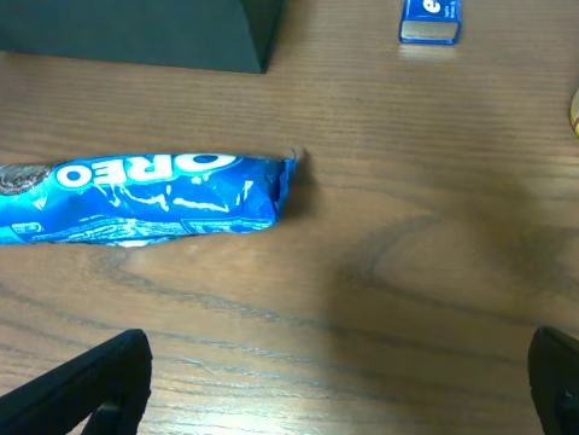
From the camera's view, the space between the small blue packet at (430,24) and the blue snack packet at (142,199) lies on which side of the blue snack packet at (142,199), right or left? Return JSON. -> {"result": "right"}
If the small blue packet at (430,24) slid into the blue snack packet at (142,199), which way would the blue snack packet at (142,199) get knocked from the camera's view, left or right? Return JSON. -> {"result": "left"}
